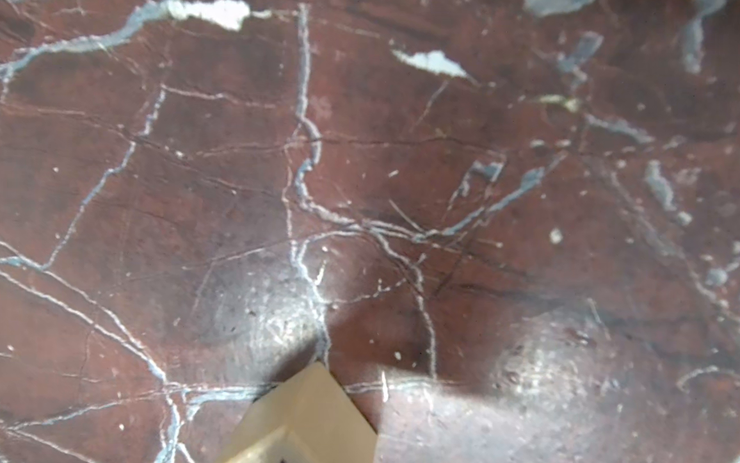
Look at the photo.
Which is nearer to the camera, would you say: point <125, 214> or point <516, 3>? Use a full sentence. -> Of the two, point <125, 214> and point <516, 3>, the one nearest the camera is point <516, 3>.
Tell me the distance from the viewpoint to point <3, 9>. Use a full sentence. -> The distance between the lens and point <3, 9> is 113 mm.
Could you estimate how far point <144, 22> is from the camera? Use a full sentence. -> The distance between the camera and point <144, 22> comes out to 108 mm.
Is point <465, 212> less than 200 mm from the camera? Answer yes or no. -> yes
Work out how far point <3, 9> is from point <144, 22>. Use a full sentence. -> Point <3, 9> and point <144, 22> sit about 41 mm from each other.
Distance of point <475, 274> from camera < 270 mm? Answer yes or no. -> yes
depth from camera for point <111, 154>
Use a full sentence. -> Relative to the camera, point <111, 154> sits at a depth of 117 mm.
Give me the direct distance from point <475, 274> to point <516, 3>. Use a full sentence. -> From point <475, 274> to point <516, 3> it is 56 mm.
